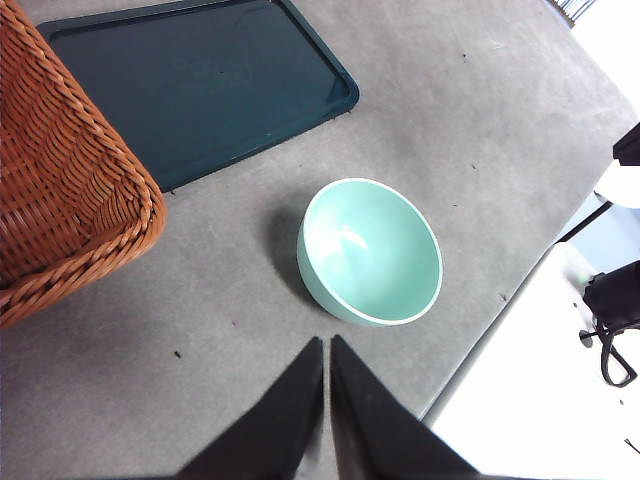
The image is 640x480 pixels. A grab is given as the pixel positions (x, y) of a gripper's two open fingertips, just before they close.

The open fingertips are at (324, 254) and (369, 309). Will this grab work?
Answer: No

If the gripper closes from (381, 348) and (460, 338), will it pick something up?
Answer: No

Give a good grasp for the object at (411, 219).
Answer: [[288, 320], [324, 256]]

